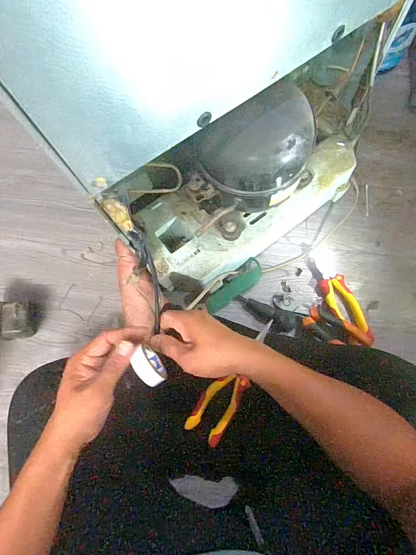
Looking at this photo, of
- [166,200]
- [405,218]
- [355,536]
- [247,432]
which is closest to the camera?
[355,536]

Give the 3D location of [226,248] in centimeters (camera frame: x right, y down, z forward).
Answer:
(3.4, -4.9, 52.7)

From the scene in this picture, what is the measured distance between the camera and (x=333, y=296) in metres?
0.555

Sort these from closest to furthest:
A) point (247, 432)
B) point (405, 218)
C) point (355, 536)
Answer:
point (355, 536), point (247, 432), point (405, 218)

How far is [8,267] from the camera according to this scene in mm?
659

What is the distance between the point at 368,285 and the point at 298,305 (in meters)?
0.145

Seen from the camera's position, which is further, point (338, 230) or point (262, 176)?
point (338, 230)

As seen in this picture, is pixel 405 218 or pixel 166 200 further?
pixel 405 218

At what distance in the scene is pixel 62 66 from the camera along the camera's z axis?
438 mm

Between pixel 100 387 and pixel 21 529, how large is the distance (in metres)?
0.133

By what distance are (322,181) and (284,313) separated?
0.247 metres

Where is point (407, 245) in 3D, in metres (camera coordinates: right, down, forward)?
(0.412, -0.066, 0.604)

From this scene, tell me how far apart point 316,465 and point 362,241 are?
41.8 centimetres

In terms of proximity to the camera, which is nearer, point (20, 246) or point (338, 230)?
point (338, 230)

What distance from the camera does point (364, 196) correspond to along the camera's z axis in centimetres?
61.7

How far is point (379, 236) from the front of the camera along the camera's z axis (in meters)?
0.585

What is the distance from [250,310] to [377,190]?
0.373m

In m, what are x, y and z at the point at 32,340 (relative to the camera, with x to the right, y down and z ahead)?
(-0.313, 0.115, 0.588)

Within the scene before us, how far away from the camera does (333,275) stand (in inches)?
22.00

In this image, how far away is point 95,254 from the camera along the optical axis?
628mm

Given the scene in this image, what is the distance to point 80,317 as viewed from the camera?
603 millimetres

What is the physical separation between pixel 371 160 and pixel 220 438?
1.990 ft

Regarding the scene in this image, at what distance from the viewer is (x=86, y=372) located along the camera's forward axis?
348 mm
